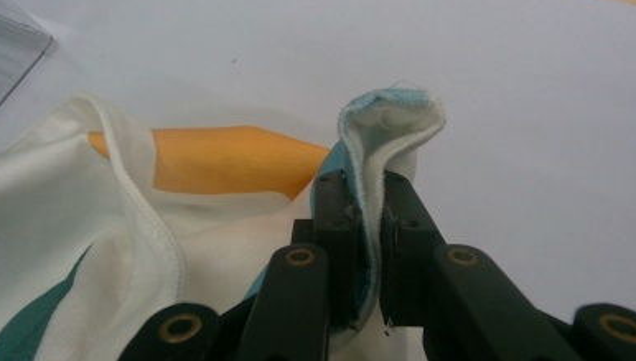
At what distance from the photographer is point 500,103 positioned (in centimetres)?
20.3

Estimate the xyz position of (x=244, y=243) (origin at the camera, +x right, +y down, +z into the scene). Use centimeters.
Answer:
(-3.8, 3.2, 18.7)

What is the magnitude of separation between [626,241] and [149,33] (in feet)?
1.04

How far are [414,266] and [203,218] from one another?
5.66 inches

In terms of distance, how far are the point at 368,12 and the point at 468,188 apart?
136mm

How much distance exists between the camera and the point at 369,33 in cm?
23.3

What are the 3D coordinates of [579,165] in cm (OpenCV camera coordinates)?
(13.8, -0.8, 18.4)

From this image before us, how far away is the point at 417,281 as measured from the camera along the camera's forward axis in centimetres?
7.8

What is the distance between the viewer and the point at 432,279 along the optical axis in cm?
7.1

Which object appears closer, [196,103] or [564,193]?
[564,193]

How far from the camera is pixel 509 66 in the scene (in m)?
0.21

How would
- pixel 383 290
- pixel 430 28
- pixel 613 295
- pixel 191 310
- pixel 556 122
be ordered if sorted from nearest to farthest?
pixel 191 310
pixel 383 290
pixel 613 295
pixel 556 122
pixel 430 28

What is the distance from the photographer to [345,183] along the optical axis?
104 millimetres

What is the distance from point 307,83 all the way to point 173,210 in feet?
0.36

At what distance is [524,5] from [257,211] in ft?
0.69

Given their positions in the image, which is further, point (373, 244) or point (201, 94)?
point (201, 94)

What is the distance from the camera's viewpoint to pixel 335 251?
0.08 metres

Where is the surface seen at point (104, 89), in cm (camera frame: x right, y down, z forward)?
(-14.5, -6.2, 24.7)

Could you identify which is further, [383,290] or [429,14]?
[429,14]

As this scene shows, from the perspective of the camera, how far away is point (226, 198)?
0.632ft

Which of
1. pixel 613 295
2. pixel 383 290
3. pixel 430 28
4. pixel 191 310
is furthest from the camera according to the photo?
pixel 430 28

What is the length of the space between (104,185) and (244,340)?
0.18 metres

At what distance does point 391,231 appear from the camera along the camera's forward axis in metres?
0.08
